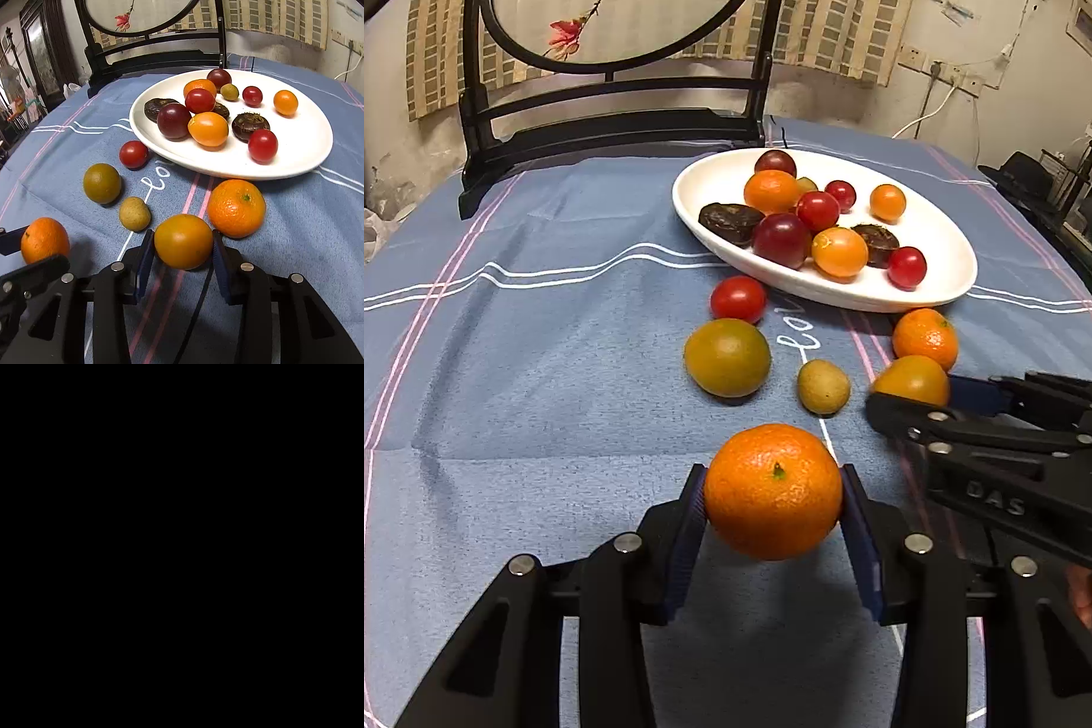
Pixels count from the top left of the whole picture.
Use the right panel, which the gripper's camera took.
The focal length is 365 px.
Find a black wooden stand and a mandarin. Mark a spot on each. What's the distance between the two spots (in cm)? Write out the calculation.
Black wooden stand: pixel (612, 120), depth ≈ 30.4 cm
Mandarin: pixel (773, 491), depth ≈ 9.7 cm
Gap in the image plane ≈ 37.7 cm
Depth gap = 30.4 − 9.7 = 20.7 cm
Straight-line distance = √(gap in the image plane² + depth gap²) = √(37.7² + 20.7²) = 43.0 cm
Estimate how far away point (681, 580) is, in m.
0.076
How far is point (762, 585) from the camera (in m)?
0.130
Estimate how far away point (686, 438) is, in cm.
16.5
